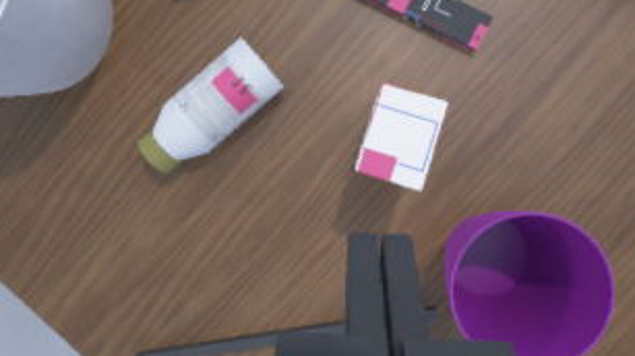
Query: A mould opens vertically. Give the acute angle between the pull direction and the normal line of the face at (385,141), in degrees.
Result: 0
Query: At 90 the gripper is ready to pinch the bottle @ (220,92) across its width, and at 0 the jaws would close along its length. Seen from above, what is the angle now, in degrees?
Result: 42
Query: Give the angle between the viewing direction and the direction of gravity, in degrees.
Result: 5
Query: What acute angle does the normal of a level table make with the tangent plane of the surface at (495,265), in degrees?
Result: 90
